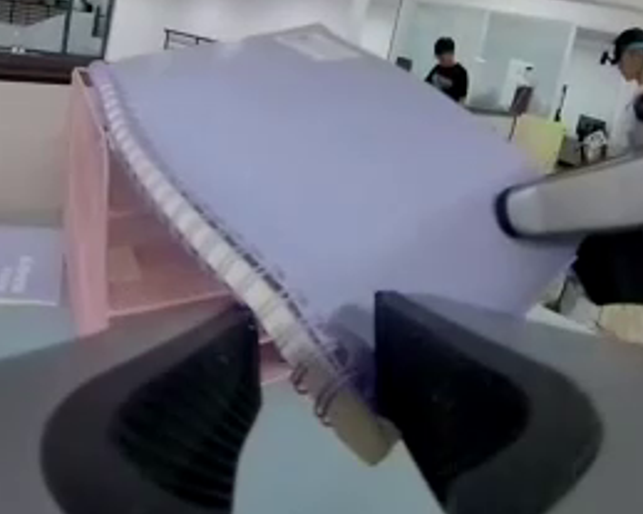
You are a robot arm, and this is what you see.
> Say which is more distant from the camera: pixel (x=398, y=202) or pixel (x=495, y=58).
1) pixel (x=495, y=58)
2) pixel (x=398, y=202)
1) pixel (x=495, y=58)
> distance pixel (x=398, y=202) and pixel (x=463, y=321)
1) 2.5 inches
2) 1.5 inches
1) 2.5 inches
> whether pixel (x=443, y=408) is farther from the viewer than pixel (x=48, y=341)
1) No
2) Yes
1) No
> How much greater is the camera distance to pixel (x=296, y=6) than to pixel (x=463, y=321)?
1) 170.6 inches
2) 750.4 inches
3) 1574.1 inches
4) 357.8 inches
1) 170.6 inches
